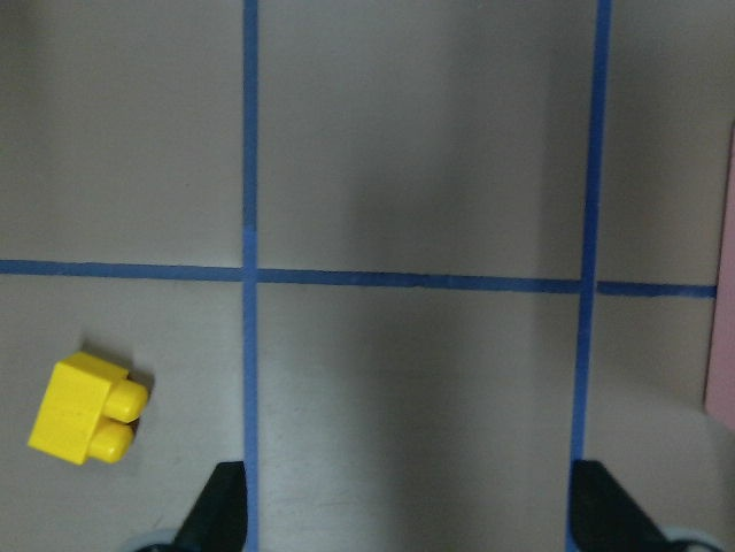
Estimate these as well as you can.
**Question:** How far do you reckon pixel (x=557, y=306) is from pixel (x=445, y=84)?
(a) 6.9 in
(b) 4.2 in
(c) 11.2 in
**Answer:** a

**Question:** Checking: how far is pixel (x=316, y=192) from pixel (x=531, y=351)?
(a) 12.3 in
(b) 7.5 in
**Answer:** b

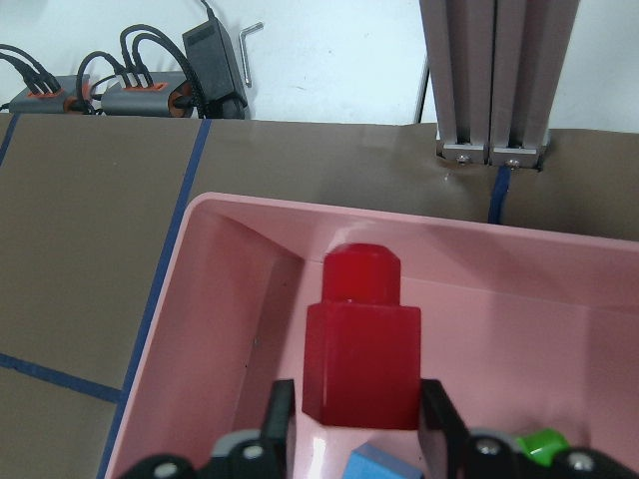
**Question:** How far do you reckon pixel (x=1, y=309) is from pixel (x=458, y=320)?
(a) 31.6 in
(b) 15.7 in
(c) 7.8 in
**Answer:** b

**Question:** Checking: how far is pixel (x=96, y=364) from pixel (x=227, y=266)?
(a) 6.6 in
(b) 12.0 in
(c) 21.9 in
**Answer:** a

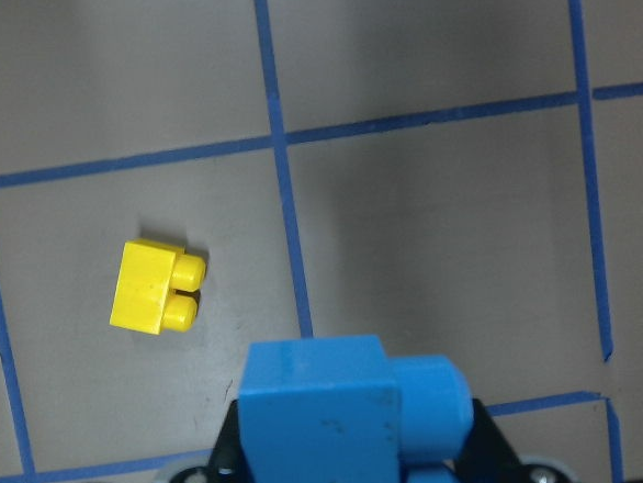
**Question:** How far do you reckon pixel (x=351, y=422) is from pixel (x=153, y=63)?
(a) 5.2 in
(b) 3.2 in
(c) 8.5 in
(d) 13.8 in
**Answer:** d

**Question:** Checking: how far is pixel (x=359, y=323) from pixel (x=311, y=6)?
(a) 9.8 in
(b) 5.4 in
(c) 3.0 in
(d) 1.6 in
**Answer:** a

